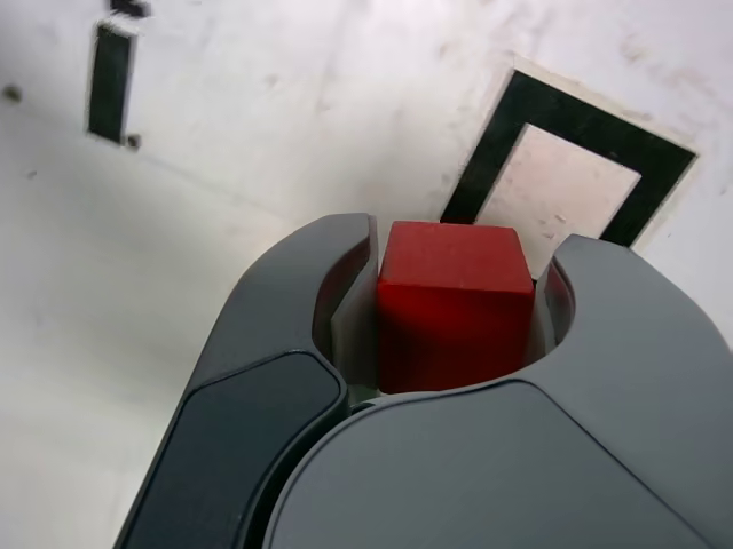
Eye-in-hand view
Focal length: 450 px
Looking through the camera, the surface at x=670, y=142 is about 8.1 inches away.
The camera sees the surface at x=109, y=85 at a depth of 8.7 inches.
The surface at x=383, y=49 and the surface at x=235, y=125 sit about 3.2 inches from each other.
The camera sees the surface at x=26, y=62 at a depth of 8.7 inches.
